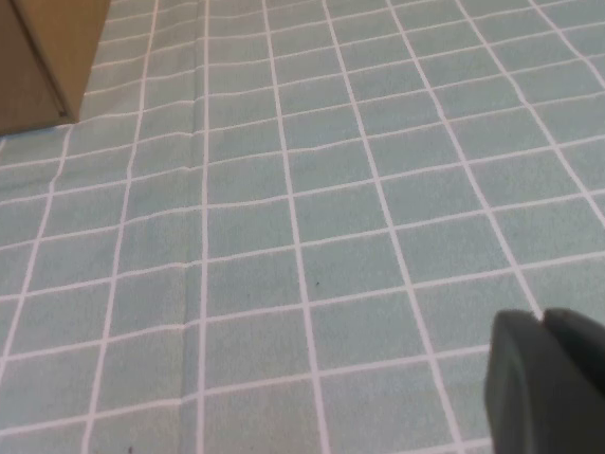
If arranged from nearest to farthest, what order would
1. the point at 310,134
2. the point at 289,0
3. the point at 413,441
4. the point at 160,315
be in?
the point at 413,441
the point at 160,315
the point at 310,134
the point at 289,0

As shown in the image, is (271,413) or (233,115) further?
(233,115)

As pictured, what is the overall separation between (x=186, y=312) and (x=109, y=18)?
35.7cm

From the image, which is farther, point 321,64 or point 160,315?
point 321,64

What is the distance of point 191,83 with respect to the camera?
0.451m

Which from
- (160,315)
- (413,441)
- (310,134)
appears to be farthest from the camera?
(310,134)

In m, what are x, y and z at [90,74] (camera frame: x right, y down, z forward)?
(-0.160, -0.115, 0.484)

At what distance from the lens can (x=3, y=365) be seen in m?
0.291

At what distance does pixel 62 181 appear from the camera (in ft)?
1.277

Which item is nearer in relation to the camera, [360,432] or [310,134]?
[360,432]

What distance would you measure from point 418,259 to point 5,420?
0.632ft

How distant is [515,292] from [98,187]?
0.792 feet

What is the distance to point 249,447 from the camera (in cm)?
24.2

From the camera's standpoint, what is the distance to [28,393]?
277 millimetres

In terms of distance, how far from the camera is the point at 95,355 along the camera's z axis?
0.287 meters

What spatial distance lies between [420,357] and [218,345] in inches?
3.42

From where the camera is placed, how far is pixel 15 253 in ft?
1.138

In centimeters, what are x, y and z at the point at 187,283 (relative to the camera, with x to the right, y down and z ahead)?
(-5.6, 2.7, 31.0)

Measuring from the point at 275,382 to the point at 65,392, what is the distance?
9.2 centimetres

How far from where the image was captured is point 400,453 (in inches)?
9.09

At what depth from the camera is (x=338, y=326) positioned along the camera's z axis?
276 mm

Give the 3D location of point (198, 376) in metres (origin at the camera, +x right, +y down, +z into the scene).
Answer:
(-0.044, 0.063, 0.269)

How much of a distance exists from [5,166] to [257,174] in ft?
0.564
